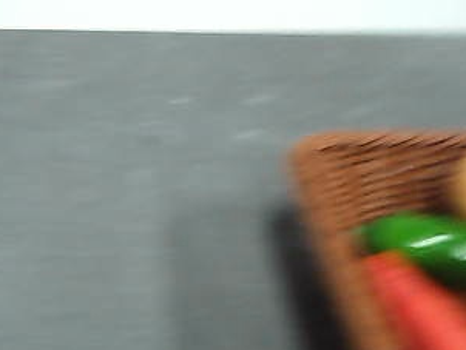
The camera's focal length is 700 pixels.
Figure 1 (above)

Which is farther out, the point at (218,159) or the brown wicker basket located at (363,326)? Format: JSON {"answer": "point at (218,159)"}
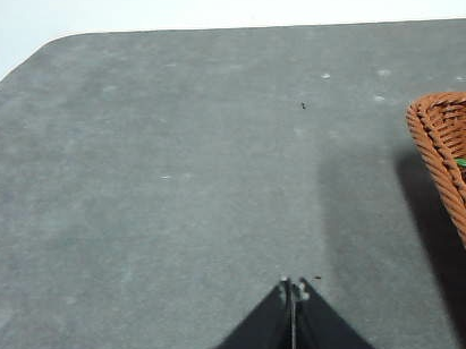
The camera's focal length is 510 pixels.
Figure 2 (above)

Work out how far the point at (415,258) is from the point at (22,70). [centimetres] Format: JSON {"answer_cm": 52.7}
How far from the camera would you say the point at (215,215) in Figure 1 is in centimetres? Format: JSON {"answer_cm": 42.2}
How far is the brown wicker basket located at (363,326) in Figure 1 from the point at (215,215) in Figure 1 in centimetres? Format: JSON {"answer_cm": 18.4}
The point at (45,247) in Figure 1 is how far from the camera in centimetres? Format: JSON {"answer_cm": 37.6}
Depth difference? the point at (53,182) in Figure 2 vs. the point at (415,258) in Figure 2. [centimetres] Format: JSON {"answer_cm": 11.4}
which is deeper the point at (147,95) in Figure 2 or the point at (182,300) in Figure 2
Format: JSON {"answer": "point at (147,95) in Figure 2"}
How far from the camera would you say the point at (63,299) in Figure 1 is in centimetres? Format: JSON {"answer_cm": 33.5}
